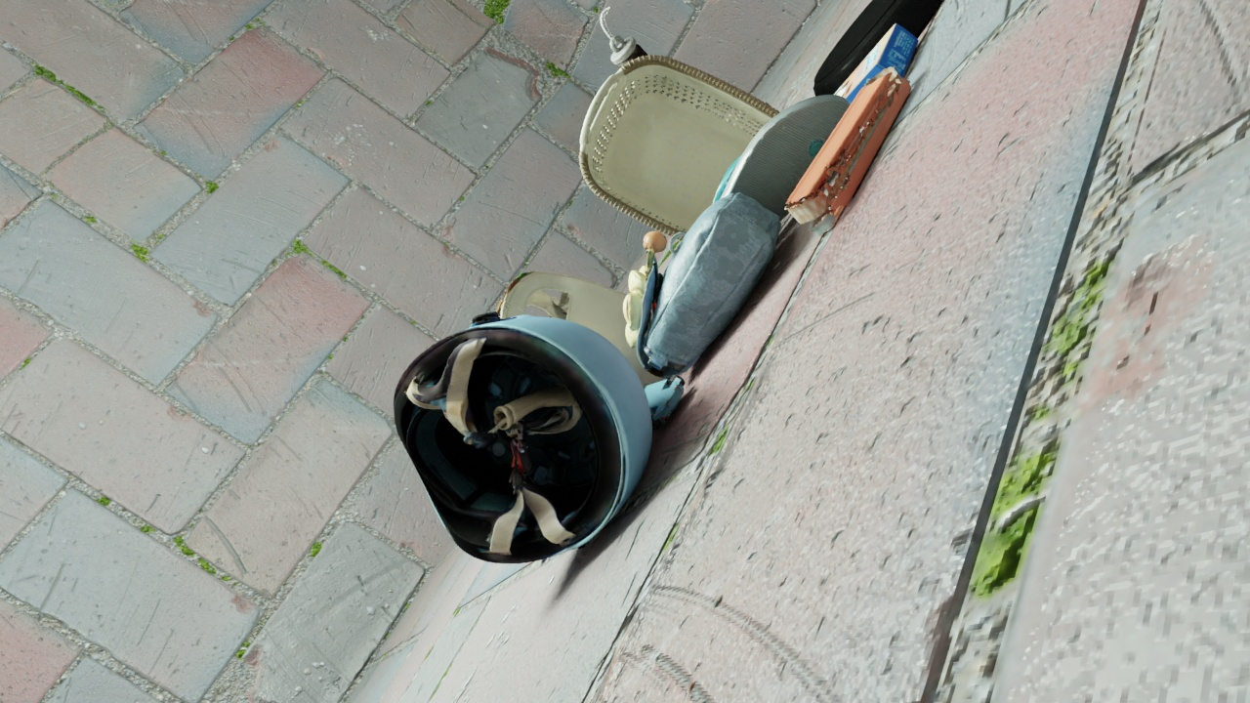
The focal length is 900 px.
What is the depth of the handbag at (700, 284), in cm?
88.6
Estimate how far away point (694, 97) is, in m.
1.145
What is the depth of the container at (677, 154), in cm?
106.7
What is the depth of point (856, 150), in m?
0.752
